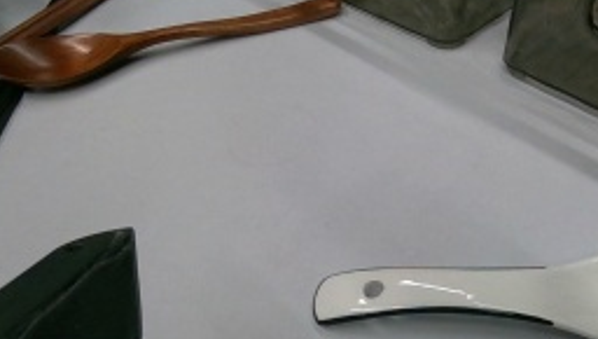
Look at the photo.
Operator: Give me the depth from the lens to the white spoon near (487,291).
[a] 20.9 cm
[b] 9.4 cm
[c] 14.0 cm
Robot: c
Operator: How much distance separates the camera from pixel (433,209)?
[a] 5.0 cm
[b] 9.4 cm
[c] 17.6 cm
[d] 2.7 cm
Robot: c
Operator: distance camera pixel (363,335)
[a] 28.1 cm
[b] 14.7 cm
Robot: b
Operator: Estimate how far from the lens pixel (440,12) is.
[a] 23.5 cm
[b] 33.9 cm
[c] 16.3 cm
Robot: a
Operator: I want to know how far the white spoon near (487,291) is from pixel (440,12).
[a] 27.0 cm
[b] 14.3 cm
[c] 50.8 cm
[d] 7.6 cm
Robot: b
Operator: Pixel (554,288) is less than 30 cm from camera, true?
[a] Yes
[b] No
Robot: a
